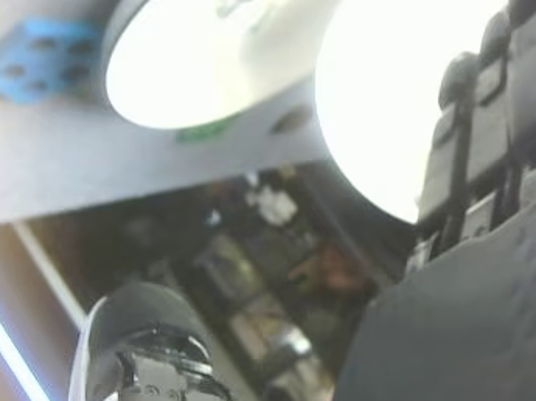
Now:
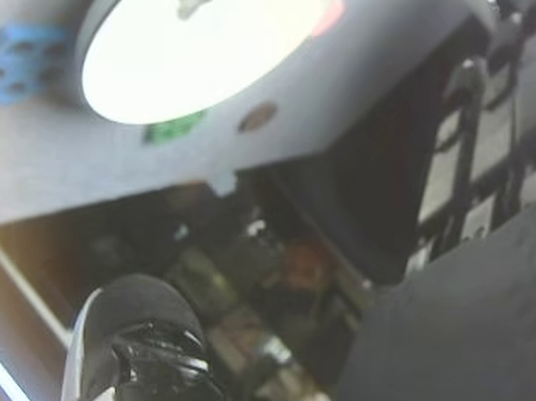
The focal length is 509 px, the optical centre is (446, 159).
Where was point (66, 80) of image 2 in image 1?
[91, 79]
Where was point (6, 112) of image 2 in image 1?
[27, 110]
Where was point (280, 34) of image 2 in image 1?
[323, 38]
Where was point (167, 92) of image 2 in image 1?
[199, 95]
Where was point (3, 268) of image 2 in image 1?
[30, 254]
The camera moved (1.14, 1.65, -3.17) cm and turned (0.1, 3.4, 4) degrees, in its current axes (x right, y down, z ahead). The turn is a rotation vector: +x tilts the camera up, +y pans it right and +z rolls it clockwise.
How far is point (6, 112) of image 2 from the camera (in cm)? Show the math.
Match in image 1: (27, 110)
Lens distortion: small
With the camera's turn undone = (27, 110) rotated by (-0.1, -3.4, -4) degrees = (-29, 140)
Shift in x = -29 - 6 = -35 px
Pixels from centre = -29 - 446 = -475 px
Depth = (focal length * move right - pixels from centre * move ahead) / shift = (509 * 1.14 - (-475) * (-3.17)) / (-35) = (580.26 - 1505.75) / (-35) = -925.49 / (-35) = 26.4 cm
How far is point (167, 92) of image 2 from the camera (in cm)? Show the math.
Match in image 1: (199, 95)
Lens distortion: small
With the camera's turn undone = (199, 95) rotated by (-0.1, -3.4, -4) degrees = (157, 113)
Shift in y = 113 - 92 = 21 px
Pixels from centre = 113 - 159 = -46 px
Depth = (focal length * move down - pixels from centre * move ahead) / shift = (509 * 1.65 - (-46) * (-3.17)) / 21 = (839.85 - 145.82) / 21 = 694.03 / 21 = 33.0 cm
